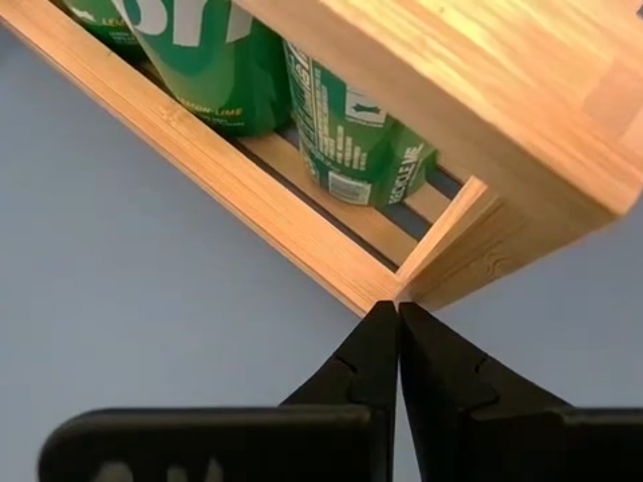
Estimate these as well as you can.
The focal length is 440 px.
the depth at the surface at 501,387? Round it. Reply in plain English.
The surface at 501,387 has a depth from the camera of 6 centimetres.

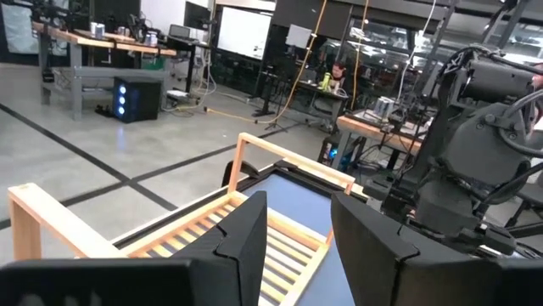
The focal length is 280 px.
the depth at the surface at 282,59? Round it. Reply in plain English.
The surface at 282,59 has a depth from the camera of 418 centimetres.

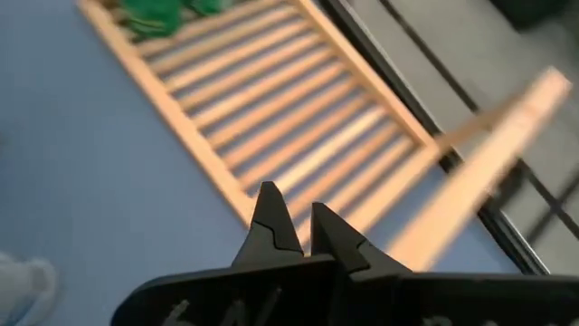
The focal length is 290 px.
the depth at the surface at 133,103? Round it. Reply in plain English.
The surface at 133,103 has a depth from the camera of 30 centimetres.

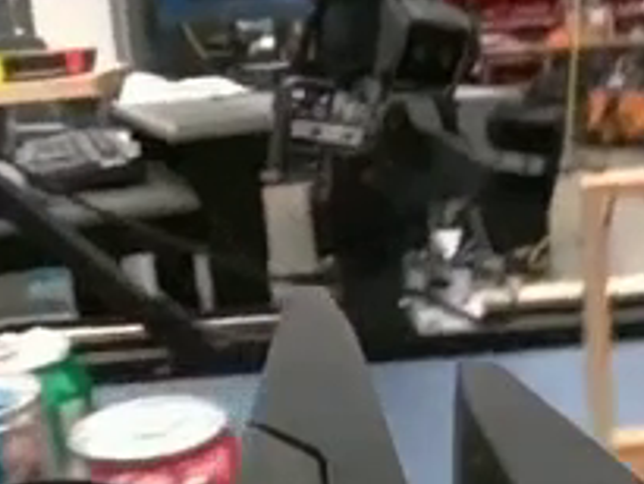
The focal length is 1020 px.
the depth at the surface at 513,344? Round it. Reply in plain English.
The surface at 513,344 has a depth from the camera of 80 centimetres.

